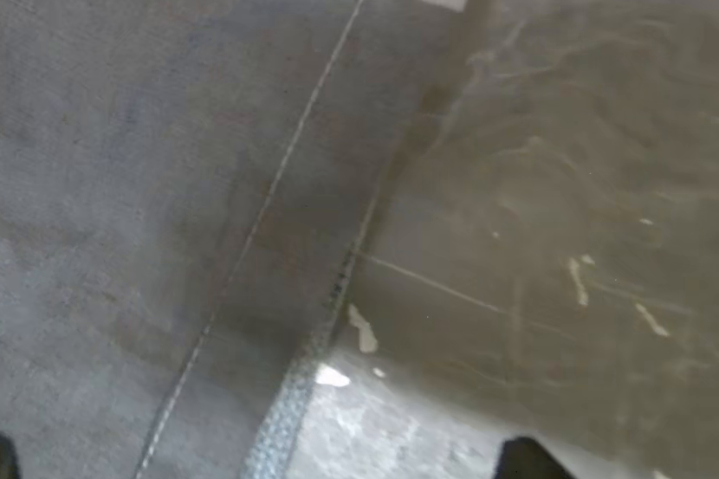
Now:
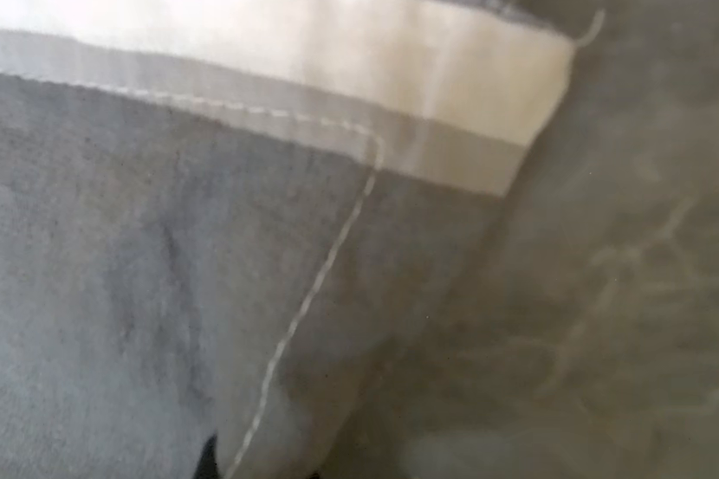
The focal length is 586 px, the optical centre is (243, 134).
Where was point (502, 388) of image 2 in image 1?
[410, 149]
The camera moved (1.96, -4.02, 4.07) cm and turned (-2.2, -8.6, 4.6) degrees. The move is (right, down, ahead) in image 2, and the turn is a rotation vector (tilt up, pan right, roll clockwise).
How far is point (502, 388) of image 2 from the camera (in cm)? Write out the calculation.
Same point in image 1: (410, 149)
Lens distortion: small, but non-square pixels can throw off triangulation
Depth ≈ 8.5 cm
